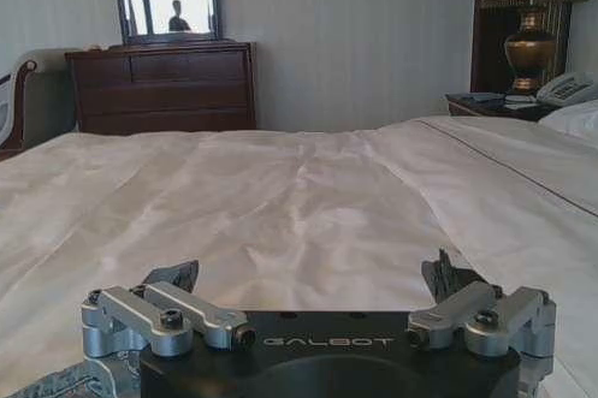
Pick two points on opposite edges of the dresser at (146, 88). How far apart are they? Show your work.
Physical size ≈ 113.5 cm
Endpoints: (75, 91), (253, 84)
Apparent size = √((253 − 75)² + (91 − 84)²) = 178 px
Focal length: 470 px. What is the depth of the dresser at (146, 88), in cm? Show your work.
Depth = focal length × physical size ÷ apparent size = 470 × 113.5 ÷ 178 = 299.7 cm
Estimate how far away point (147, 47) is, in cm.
295.2
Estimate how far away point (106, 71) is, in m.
2.96
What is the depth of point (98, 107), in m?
3.01
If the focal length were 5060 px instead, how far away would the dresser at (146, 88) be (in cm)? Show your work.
Depth = focal length × physical size ÷ apparent size = 5060 × 113.5 ÷ 178 = 3226.5 cm
